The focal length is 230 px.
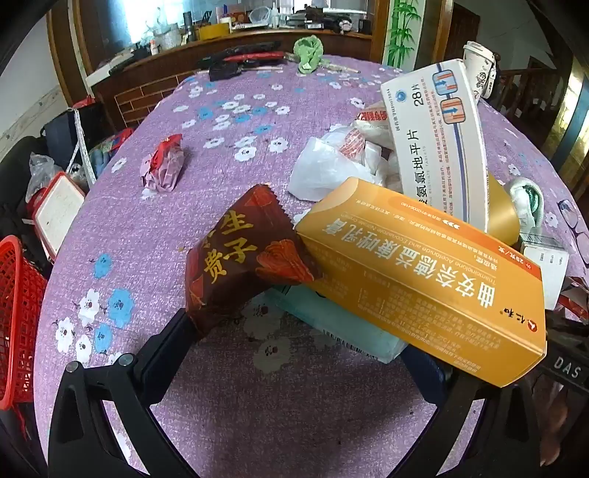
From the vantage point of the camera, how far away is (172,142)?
15.1 centimetres

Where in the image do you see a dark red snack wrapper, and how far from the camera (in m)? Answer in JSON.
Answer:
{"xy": [239, 265], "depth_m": 0.081}

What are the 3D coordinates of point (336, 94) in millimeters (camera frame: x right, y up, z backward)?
(65, 226, -282)

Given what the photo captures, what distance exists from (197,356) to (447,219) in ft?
0.448

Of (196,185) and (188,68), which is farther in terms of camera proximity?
(188,68)

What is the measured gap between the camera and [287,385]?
0.095 metres

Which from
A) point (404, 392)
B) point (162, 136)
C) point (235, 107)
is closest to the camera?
point (404, 392)

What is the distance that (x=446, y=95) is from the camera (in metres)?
0.062

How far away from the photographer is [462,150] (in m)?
0.068

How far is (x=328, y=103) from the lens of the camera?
0.259 meters

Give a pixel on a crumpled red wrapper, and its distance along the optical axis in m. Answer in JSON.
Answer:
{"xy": [164, 166], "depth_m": 0.149}

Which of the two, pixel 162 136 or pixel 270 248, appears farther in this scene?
pixel 162 136

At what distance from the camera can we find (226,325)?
0.364ft

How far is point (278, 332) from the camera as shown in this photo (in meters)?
0.110

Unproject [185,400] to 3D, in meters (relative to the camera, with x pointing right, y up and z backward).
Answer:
(-0.056, -0.081, -0.087)

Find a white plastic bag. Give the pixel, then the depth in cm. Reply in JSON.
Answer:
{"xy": [324, 169], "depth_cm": 12.7}

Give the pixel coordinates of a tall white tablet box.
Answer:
(434, 136)

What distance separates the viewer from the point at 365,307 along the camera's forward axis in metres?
0.079

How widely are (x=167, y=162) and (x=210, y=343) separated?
137mm

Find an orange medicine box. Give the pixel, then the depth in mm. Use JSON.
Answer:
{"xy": [423, 294], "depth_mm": 61}

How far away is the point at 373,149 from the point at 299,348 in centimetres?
12.4

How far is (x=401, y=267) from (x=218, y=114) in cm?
28.1

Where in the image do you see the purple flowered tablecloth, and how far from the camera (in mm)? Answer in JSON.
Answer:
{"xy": [228, 121], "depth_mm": 231}
